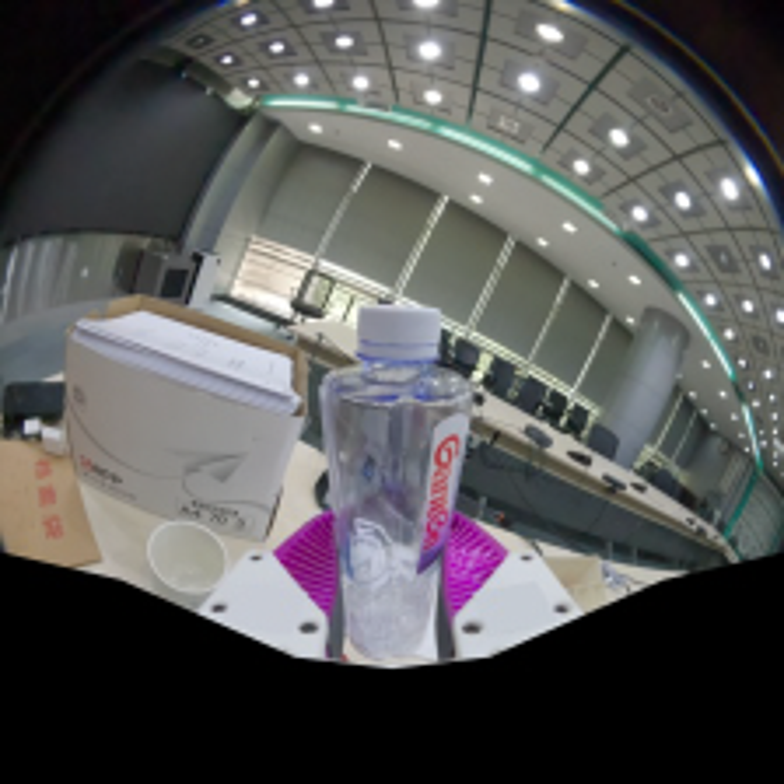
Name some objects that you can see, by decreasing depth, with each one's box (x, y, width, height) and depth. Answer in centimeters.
1. black office chair: [567, 402, 21, 36], 545.6 cm
2. black office chair: [542, 388, 25, 39], 533.4 cm
3. black office chair: [452, 340, 28, 38], 489.2 cm
4. black office chair: [483, 357, 31, 42], 482.2 cm
5. black office chair: [514, 374, 32, 42], 472.6 cm
6. black office chair: [287, 270, 49, 56], 397.4 cm
7. black office chair: [588, 424, 32, 34], 293.2 cm
8. white paper stack: [74, 312, 227, 101], 28.5 cm
9. white cardboard box: [66, 298, 242, 241], 24.6 cm
10. white paper cup: [147, 522, 81, 87], 22.9 cm

